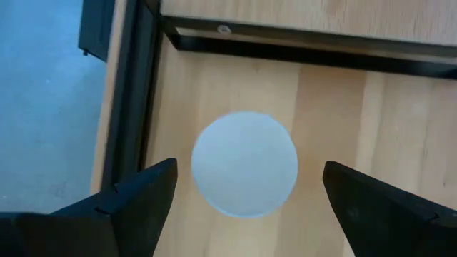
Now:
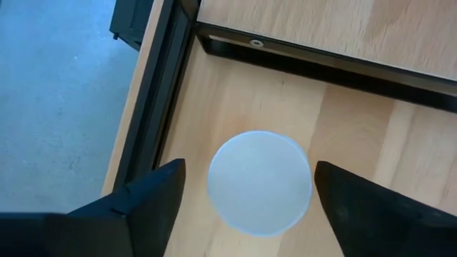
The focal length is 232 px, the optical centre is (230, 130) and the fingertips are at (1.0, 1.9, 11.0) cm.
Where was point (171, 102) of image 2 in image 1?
[148, 103]
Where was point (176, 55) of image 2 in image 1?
[146, 57]
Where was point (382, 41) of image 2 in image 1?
[344, 13]
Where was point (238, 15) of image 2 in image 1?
[202, 4]
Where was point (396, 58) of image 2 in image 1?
[360, 27]
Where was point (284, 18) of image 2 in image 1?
[247, 3]
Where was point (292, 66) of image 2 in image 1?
[264, 52]
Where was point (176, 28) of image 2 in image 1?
[142, 29]
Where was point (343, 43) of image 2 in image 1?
[307, 20]
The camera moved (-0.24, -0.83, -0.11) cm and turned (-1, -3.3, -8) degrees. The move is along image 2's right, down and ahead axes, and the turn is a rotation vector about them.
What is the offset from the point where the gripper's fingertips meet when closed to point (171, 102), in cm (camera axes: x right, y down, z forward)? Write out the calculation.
In image 1: (148, 103)
Lens distortion: small
With the camera's turn undone = (148, 103) rotated by (1, 3.3, 8) degrees = (167, 89)
Parallax in y = 89 − 102 = -13 px
Pixels from centre = 89 − 130 = -41 px
Depth = (focal length × move down − pixels from centre × move ahead) ÷ parallax = (232 × (-0.83) − (-41) × (-0.11)) ÷ (-13) = (-192.56 − 4.51) ÷ (-13) = -197.07 ÷ (-13) = 15.2 cm
Right of the camera = (x − centre x) × depth ÷ focal length = (171 − 230) × 15.2 ÷ 232 = -3.9 cm
Down from the camera = (y − centre y) × depth ÷ focal length = (102 − 130) × 15.2 ÷ 232 = -1.8 cm
From the fingertips = (right, down, depth) − fingertips = (-3.9, -1.8, 15.2) − (1.0, 1.9, 11.0) = (-4.9, -3.7, 4.2) cm
Is that point where the fingertips would close? no
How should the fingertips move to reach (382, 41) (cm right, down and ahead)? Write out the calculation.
In image 1: (344, 13)
Lens distortion: small
With the camera's turn undone = (344, 13) rotated by (1, 3.3, 8) degrees = (378, 23)
Parallax in y = 23 − 41 = -18 px
Pixels from centre = 23 − 130 = -107 px
Depth = (focal length × move down − pixels from centre × move ahead) ÷ parallax = (232 × (-0.83) − (-107) × (-0.11)) ÷ (-18) = (-192.56 − 11.77) ÷ (-18) = -204.33 ÷ (-18) = 11.4 cm
Right of the camera = (x − centre x) × depth ÷ focal length = (382 − 230) × 11.4 ÷ 232 = 7.5 cm
Down from the camera = (y − centre y) × depth ÷ focal length = (41 − 130) × 11.4 ÷ 232 = -4.4 cm
From the fingertips = (right, down, depth) − fingertips = (7.5, -4.4, 11.4) − (1.0, 1.9, 11.0) = (6.5, -6.3, 0.4) cm
Is that point where the fingertips would close? no
